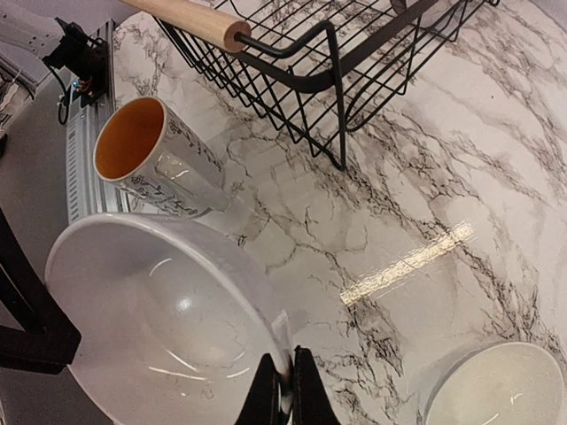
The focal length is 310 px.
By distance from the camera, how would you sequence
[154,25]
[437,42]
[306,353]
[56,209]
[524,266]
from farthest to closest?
[154,25]
[56,209]
[437,42]
[524,266]
[306,353]

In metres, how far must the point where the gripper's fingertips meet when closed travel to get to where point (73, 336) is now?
0.08

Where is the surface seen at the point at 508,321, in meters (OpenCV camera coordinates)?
(0.213, 0.103, 0.212)

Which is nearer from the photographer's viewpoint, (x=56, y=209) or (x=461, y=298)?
(x=461, y=298)

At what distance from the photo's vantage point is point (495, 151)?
0.26 metres

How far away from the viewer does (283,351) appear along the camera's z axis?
0.262 feet

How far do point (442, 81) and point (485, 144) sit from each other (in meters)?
0.09

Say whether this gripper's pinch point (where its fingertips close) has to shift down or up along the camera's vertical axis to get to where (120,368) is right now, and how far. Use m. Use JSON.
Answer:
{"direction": "down", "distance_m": 0.028}

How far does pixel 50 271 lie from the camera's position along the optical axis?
0.10 m

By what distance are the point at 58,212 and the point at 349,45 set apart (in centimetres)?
51.0

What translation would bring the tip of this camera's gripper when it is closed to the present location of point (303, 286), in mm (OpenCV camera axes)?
(23, 20, 185)

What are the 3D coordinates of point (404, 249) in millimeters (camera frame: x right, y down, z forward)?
(118, 36, 263)

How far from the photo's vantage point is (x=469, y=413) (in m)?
0.20

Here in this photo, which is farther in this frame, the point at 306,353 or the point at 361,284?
the point at 361,284

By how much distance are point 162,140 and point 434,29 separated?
37.0 cm

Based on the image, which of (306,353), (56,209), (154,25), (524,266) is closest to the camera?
(306,353)

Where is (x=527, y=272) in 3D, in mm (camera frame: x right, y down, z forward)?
(239, 59, 219)

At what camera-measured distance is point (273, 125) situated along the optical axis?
1.123ft

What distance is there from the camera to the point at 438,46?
31.4cm

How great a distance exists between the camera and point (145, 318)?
14.2 cm

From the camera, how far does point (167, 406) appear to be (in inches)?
4.79

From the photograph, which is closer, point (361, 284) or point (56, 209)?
point (361, 284)

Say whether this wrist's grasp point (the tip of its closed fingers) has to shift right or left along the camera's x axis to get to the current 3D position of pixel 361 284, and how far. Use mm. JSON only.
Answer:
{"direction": "right", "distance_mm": 74}

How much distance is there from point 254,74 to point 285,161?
0.474ft

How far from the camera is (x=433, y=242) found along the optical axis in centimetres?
25.7

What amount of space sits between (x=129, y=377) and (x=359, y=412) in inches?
8.10

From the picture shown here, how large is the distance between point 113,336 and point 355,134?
0.935 ft
